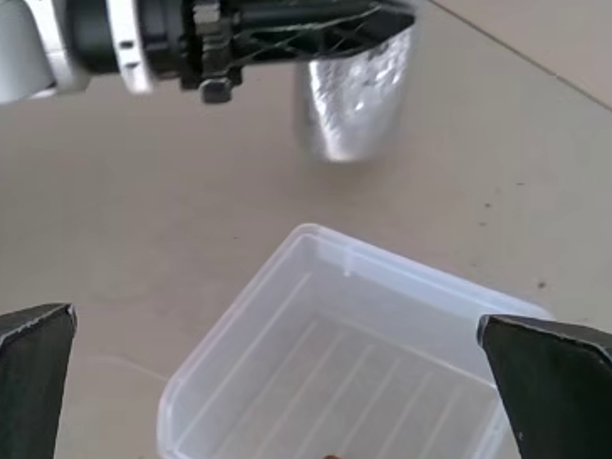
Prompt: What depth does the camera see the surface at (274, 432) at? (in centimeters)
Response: The camera is 25.8 cm from the surface at (274, 432).

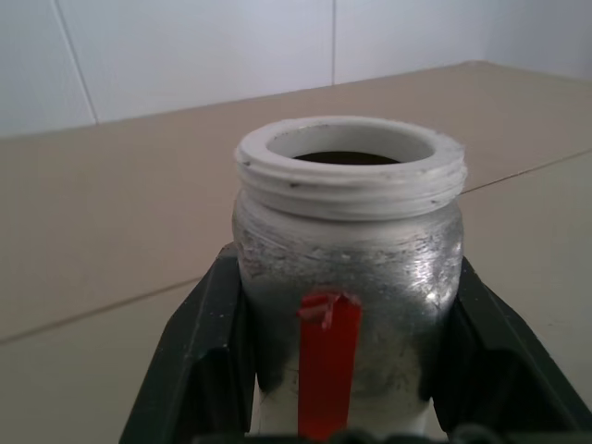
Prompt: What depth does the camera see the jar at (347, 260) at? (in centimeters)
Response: The camera is 5.6 cm from the jar at (347, 260).

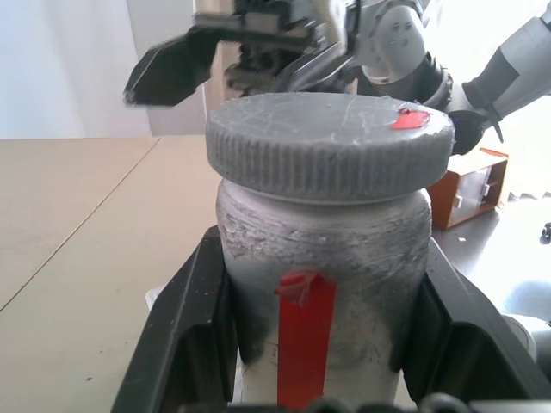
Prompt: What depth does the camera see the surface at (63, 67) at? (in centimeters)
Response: The camera is 88.9 cm from the surface at (63, 67).

